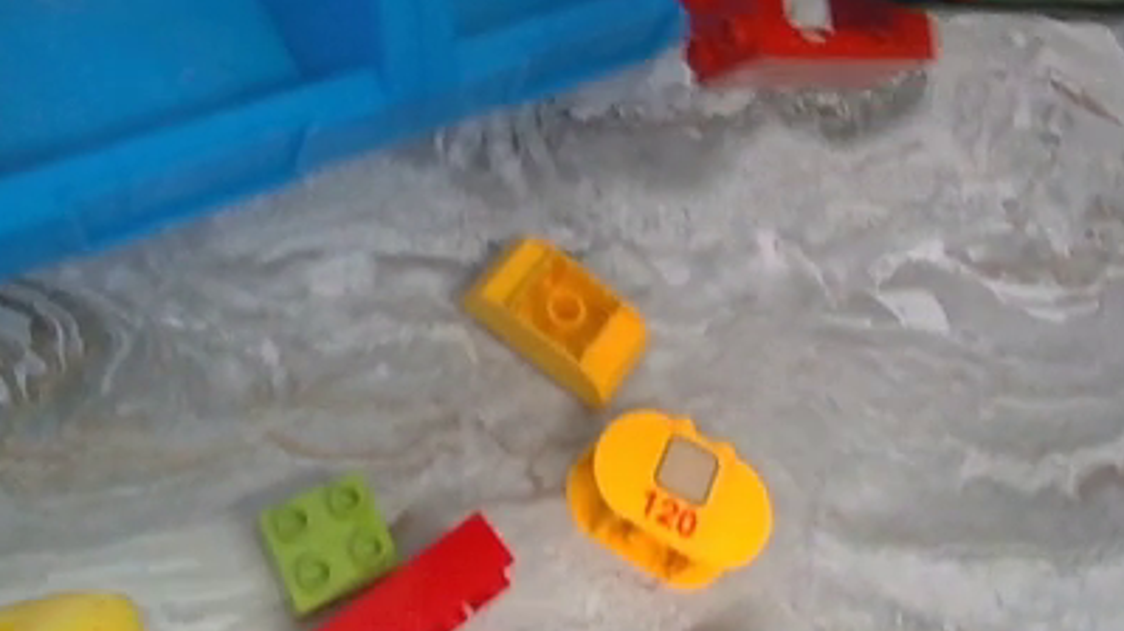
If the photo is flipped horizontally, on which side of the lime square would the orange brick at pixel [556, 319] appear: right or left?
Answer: left
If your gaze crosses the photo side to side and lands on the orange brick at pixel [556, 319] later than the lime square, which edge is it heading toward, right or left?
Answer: right
